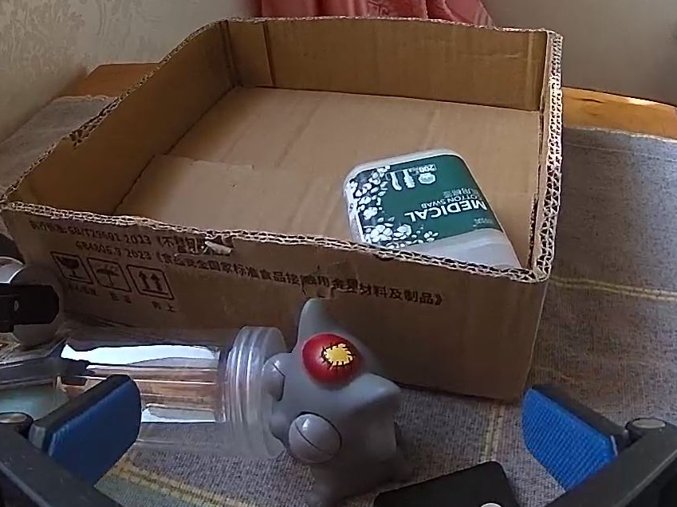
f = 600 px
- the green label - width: 5.9cm
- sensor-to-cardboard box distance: 34.5cm
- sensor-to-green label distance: 26.1cm
